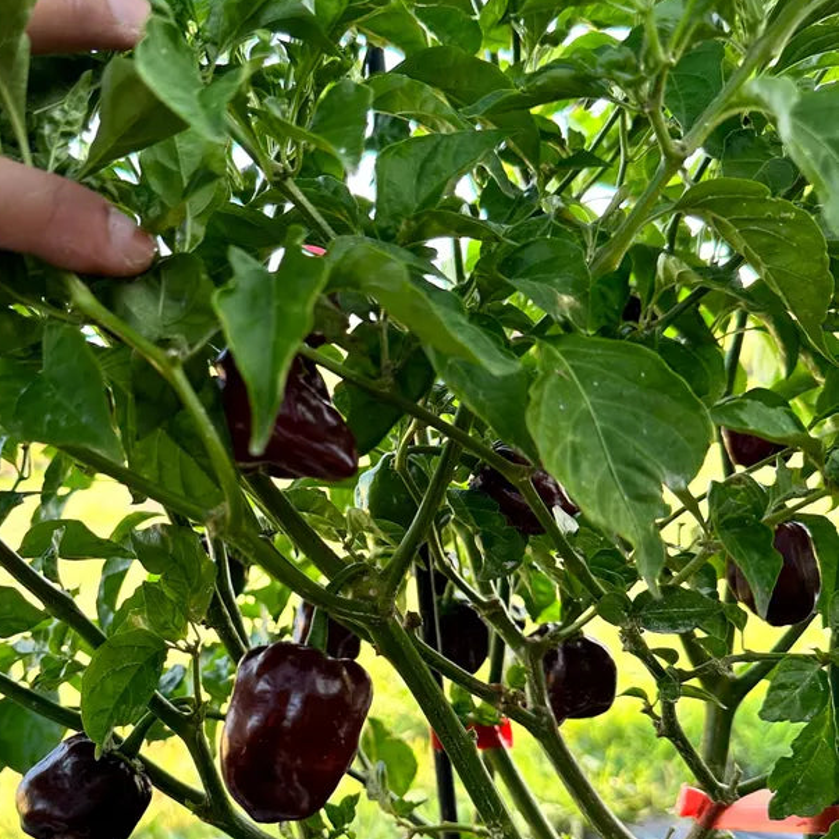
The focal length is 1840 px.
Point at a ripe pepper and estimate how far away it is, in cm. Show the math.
Location: (291, 729)
Endpoints: (262, 820), (316, 649)
Apparent span = √((316 − 262)² + (820 − 649)²) = 179 px
Real span ≈ 5.1 cm
Distance from the camera = focal length × real span ÷ apparent span = 1840 × 5.1 ÷ 179 = 52.4 cm
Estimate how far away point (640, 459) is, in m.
0.395
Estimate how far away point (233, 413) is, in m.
0.429
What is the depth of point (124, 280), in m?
0.397
